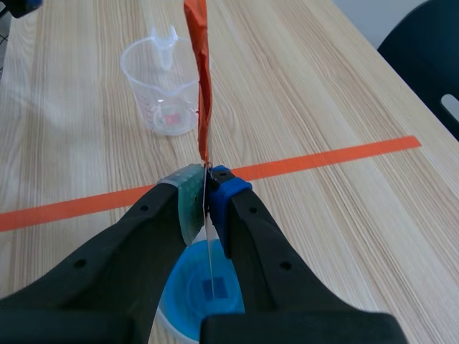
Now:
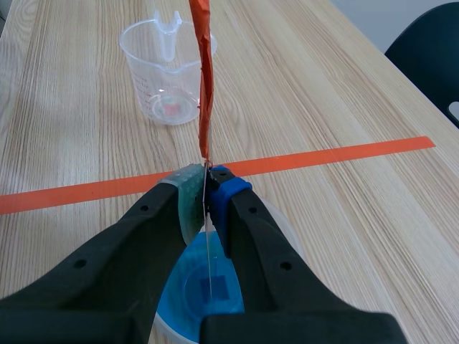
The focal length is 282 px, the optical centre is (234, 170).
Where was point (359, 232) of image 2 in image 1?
[345, 232]
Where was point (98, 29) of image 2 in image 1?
[97, 37]
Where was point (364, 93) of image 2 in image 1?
[355, 93]
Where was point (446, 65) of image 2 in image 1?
[439, 58]
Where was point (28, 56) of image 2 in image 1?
[33, 69]
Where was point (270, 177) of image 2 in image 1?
[263, 182]
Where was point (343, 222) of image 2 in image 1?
[330, 223]
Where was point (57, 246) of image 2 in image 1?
hidden
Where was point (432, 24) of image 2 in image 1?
[426, 17]
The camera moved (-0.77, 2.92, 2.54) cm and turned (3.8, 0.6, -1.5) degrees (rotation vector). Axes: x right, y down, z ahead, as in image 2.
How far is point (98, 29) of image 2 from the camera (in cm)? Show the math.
Same point in image 1: (97, 37)
Lens distortion: small
With the camera's turn undone = (97, 37) rotated by (-3.8, -0.6, 1.5) degrees = (101, 55)
Disparity in y = 55 - 29 = 26 px
Pixels from centre = 55 - 170 = -115 px
Depth = (focal length · move down - pixels from centre · move ahead) / disparity = (282 · 2.92 - (-115) · 2.54) / 26 = (823.44 - (-292.1)) / 26 = 1115.54 / 26 = 42.9 cm
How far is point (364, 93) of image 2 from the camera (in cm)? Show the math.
Same point in image 1: (355, 93)
Lens distortion: small
With the camera's turn undone = (355, 93) rotated by (-3.8, -0.6, 1.5) degrees = (351, 116)
Disparity in y = 116 - 93 = 23 px
Pixels from centre = 116 - 170 = -54 px
Depth = (focal length · move down - pixels from centre · move ahead) / disparity = (282 · 2.92 - (-54) · 2.54) / 23 = (823.44 - (-137.16)) / 23 = 960.6 / 23 = 41.8 cm
